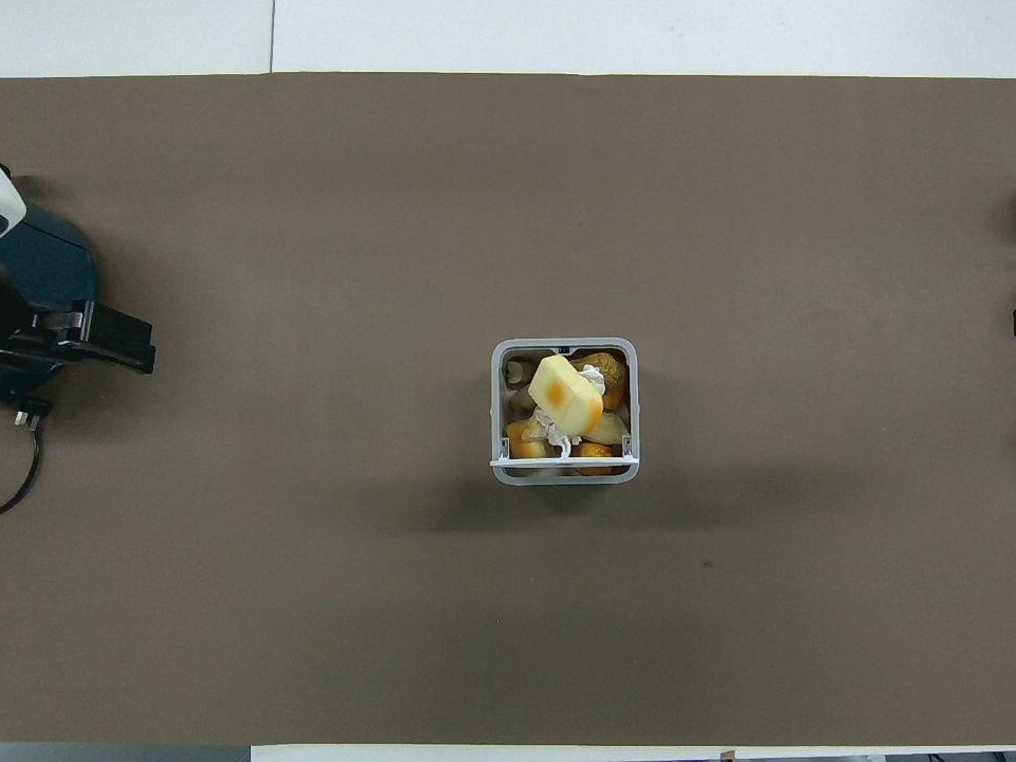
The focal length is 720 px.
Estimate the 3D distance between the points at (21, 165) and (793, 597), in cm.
106.2
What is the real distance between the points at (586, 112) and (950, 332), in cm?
51.2
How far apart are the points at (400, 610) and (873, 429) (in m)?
0.589
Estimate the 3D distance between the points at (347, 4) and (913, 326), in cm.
80.4
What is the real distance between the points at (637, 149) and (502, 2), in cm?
26.0
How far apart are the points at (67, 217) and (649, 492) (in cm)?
77.7
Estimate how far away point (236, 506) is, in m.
0.838
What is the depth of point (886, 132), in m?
0.888
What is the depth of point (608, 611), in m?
0.832
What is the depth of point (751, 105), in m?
0.893
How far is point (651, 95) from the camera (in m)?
0.892
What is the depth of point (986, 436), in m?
0.848
